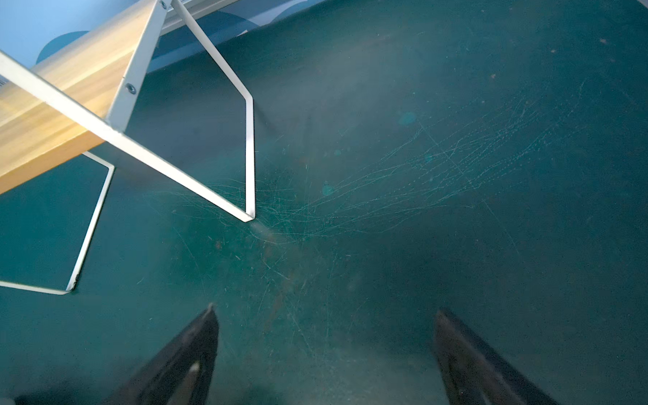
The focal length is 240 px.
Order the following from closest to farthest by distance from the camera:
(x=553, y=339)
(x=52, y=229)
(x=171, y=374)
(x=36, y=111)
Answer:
(x=171, y=374), (x=553, y=339), (x=36, y=111), (x=52, y=229)

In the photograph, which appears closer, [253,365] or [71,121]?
[71,121]

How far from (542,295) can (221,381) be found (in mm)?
270

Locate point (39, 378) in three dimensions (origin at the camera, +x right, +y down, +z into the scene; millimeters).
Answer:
(-334, 192, 292)

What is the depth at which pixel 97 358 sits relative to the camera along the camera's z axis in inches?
10.93

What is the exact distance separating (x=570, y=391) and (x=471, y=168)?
0.160 meters

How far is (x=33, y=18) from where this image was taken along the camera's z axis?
496mm

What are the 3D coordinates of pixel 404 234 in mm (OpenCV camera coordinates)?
(75, 27, 230)

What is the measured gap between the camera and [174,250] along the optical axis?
1.012ft

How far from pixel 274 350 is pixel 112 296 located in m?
0.239

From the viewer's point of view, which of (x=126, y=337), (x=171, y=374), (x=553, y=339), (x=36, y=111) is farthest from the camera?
(x=126, y=337)

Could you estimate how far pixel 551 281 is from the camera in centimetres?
18.5

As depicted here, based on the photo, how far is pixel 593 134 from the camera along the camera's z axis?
215 mm

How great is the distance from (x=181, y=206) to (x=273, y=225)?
155 millimetres

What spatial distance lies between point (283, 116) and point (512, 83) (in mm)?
277

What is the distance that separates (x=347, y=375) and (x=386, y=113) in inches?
10.04

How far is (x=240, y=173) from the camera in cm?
32.9

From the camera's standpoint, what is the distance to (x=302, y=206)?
27.6 centimetres

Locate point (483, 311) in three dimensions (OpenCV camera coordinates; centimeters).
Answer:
(12.0, 7.6, 19.0)

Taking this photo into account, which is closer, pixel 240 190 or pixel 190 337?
pixel 190 337

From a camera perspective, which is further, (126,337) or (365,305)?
(126,337)

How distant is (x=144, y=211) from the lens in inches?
14.11

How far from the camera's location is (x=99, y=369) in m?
0.272
